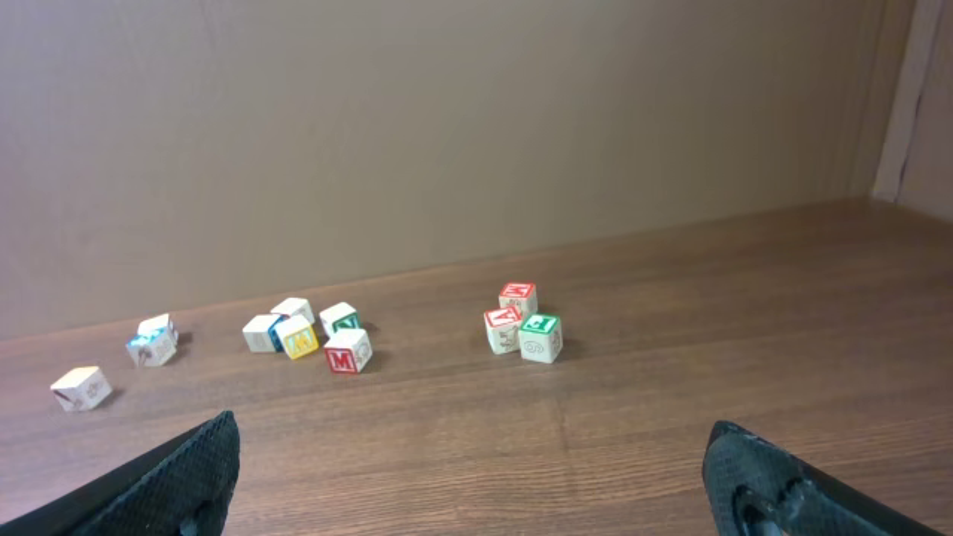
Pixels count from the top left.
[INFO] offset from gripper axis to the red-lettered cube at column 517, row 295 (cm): 4 right and 15 down
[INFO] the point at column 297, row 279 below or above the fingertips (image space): above
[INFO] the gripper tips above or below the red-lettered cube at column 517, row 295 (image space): below
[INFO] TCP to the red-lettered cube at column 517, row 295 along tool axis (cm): 35
